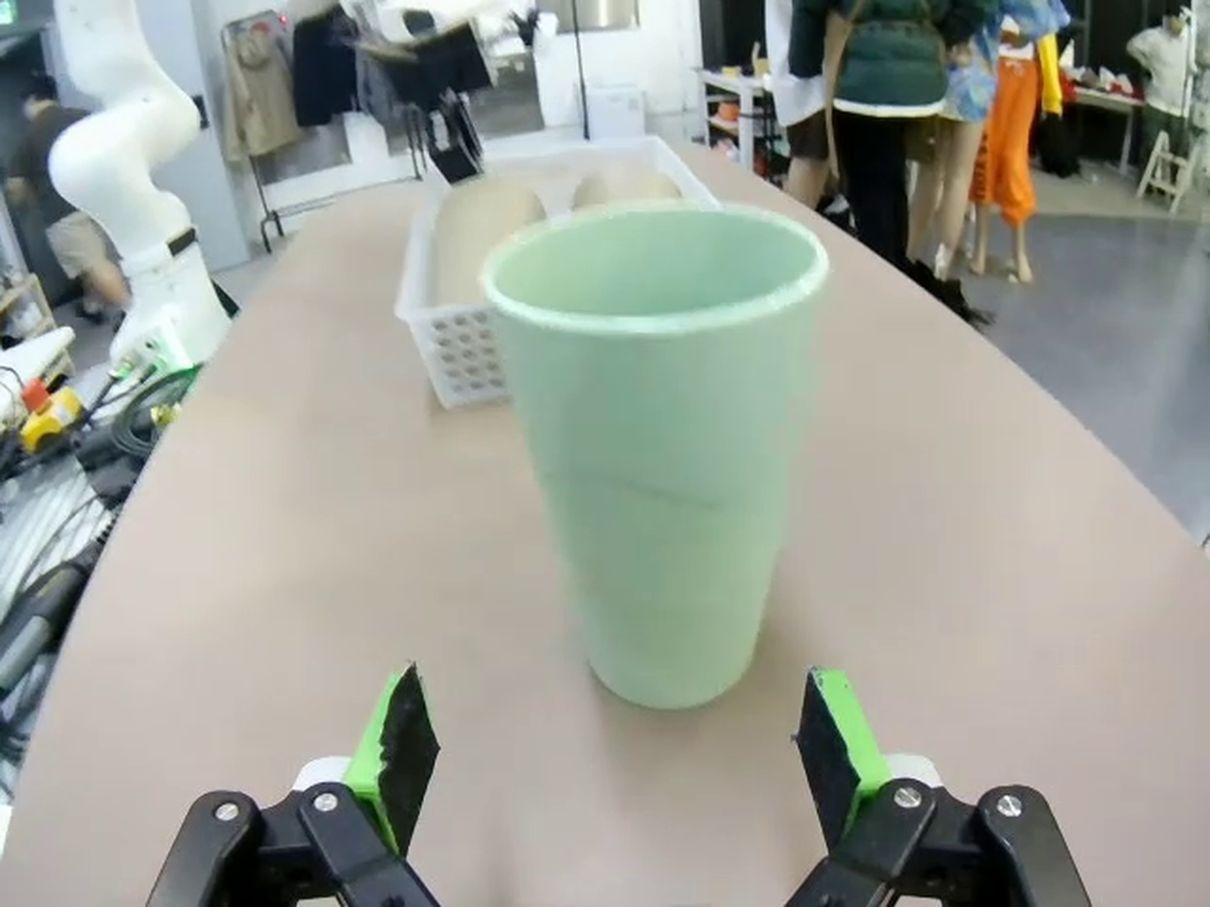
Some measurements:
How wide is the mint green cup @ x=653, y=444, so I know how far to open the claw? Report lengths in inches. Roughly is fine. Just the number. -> 3
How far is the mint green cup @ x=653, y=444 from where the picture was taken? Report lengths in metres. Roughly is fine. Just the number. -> 0.15
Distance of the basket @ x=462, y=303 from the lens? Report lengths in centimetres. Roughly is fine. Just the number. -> 37
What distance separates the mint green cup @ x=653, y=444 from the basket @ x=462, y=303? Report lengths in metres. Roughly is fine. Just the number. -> 0.26
